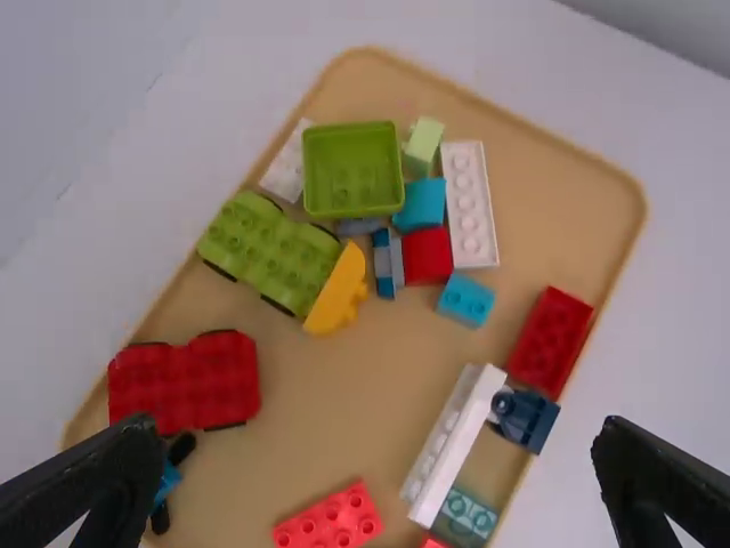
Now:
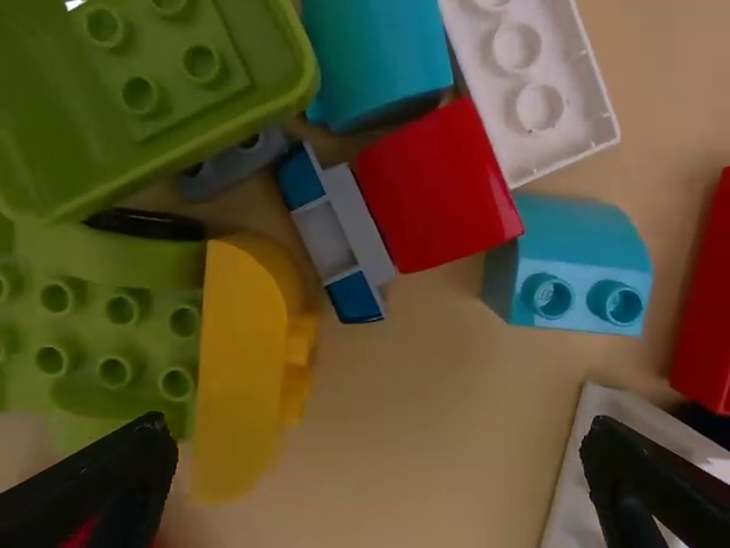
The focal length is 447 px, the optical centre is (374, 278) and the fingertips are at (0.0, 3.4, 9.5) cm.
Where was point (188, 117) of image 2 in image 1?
[354, 205]
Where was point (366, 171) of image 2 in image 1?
[406, 242]
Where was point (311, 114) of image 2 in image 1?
[393, 220]
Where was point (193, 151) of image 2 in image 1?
[350, 212]
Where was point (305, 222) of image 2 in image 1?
[378, 252]
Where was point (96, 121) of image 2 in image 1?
[326, 196]
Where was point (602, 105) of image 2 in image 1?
[495, 251]
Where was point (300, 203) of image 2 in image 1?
[378, 246]
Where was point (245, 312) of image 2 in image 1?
[352, 266]
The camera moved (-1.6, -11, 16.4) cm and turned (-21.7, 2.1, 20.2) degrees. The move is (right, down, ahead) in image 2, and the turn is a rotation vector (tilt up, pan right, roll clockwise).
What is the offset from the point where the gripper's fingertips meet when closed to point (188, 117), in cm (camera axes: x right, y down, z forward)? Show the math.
Match in image 1: (354, 205)
Lens distortion: small
With the camera's turn undone = (354, 205) rotated by (21.7, -2.1, -20.2) degrees = (273, 30)
Shift in y = 30 - 117 = -87 px
Pixels from centre = 30 - 278 = -248 px
Depth = (focal length * move down - pixels from centre * move ahead) / shift = (447 * (-11) - (-248) * 16.4) / (-87) = (-4917 - (-4067.2)) / (-87) = -849.8 / (-87) = 9.8 cm
Right of the camera = (x - centre x) * depth / focal length = (188 - 374) * 9.8 / 447 = -4.1 cm
Down from the camera = (y - centre y) * depth / focal length = (117 - 278) * 9.8 / 447 = -3.5 cm
From the fingertips = (right, down, depth) - fingertips = (-4.1, -3.5, 9.8) - (0.0, 3.4, 9.5) = (-4.1, -6.9, 0.3) cm
If I closed now, would that point be between the fingertips? no
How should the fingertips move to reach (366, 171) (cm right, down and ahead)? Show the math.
Match in image 1: (406, 242)
Lens distortion: small
With the camera's turn undone = (406, 242) rotated by (21.7, -2.1, -20.2) degrees = (344, 54)
Shift in y = 54 - 171 = -117 px
Pixels from centre = 54 - 278 = -224 px
Depth = (focal length * move down - pixels from centre * move ahead) / shift = (447 * (-11) - (-224) * 16.4) / (-117) = (-4917 - (-3673.6)) / (-117) = -1243.4 / (-117) = 10.6 cm
Right of the camera = (x - centre x) * depth / focal length = (366 - 374) * 10.6 / 447 = -0.2 cm
Down from the camera = (y - centre y) * depth / focal length = (171 - 278) * 10.6 / 447 = -2.5 cm
From the fingertips = (right, down, depth) - fingertips = (-0.2, -2.5, 10.6) - (0.0, 3.4, 9.5) = (-0.2, -5.9, 1.1) cm
If I closed now, would that point be between the fingertips? no
